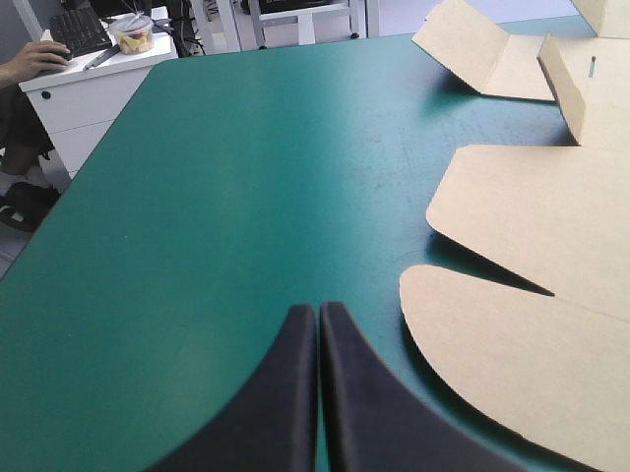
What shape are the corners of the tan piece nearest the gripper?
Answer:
Its visible corner is rounded.
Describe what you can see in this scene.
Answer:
A dark green tabletop fills much of the view, with flat tan pieces that look like cardboard or thin wood on its right side. Dark gripper fingers reach in from the bottom edge. In the background on the left, a person's hand rests at a white desk with a dark keyboard on it.
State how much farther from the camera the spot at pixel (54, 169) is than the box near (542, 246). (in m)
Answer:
1.450 meters
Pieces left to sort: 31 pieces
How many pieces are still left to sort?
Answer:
31 pieces
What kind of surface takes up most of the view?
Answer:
Most of the view is a flat, dark green tabletop.
